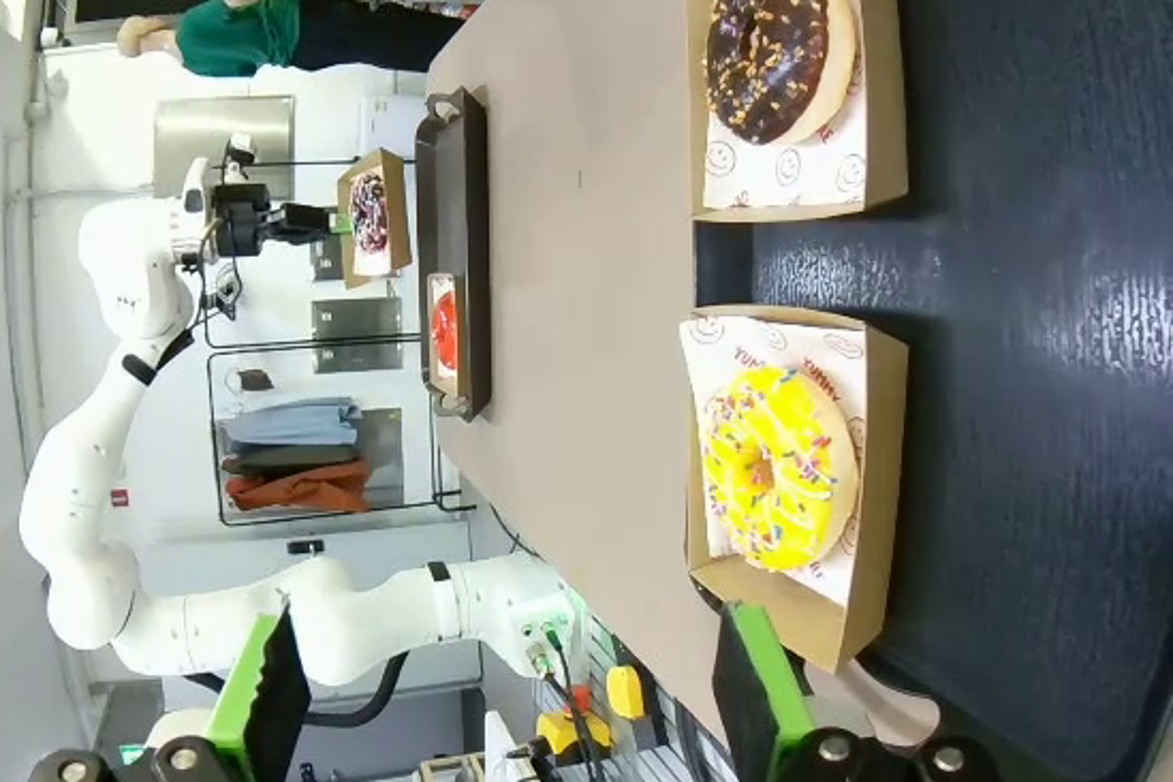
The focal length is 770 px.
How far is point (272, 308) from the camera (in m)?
4.29
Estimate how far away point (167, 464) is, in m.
4.23
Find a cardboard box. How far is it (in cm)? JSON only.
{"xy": [823, 629], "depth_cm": 30.1}
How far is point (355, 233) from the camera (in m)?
0.87
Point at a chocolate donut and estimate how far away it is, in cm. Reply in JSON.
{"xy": [780, 35], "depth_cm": 28.2}
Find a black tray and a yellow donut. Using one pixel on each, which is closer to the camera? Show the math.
Black tray: at (468, 174), depth ≈ 81.2 cm
Yellow donut: at (780, 468), depth ≈ 31.6 cm
Comparison: 31.6 < 81.2
Answer: yellow donut
